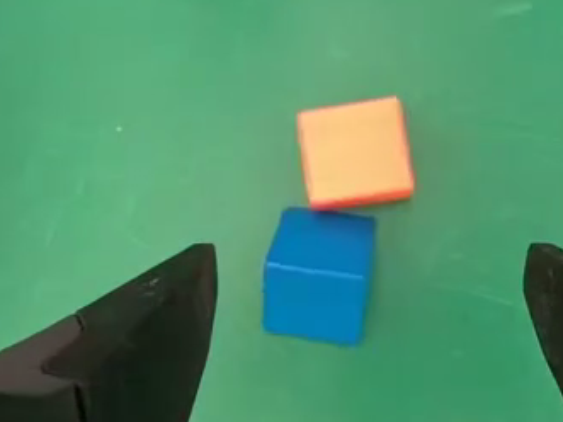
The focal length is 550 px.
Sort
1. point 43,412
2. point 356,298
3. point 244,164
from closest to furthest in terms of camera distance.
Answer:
1. point 43,412
2. point 356,298
3. point 244,164

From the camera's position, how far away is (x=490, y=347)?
0.163 meters

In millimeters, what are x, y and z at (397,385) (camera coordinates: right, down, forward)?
(35, 52, 166)

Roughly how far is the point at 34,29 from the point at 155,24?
0.045 m

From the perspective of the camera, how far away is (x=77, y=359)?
6.6 centimetres

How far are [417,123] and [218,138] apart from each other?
2.59 inches

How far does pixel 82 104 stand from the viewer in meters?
0.193

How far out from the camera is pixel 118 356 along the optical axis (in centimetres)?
6.9

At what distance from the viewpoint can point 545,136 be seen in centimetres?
16.9

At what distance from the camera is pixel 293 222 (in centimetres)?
17.0

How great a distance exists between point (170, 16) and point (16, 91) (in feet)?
0.198

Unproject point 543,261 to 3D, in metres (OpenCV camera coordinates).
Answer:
(0.048, 0.009, 0.098)

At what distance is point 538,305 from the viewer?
0.100m

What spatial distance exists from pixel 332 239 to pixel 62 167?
96 millimetres

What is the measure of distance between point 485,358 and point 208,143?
0.361 ft

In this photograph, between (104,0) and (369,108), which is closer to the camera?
(369,108)

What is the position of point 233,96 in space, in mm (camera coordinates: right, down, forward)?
(-16, -39, 186)

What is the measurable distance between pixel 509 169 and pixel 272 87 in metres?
0.081

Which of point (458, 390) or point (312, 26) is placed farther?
point (312, 26)

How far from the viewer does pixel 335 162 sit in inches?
6.33

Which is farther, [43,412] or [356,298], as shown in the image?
[356,298]

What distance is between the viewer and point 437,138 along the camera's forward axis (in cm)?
17.4

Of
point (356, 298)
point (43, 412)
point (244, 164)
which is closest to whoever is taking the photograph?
point (43, 412)
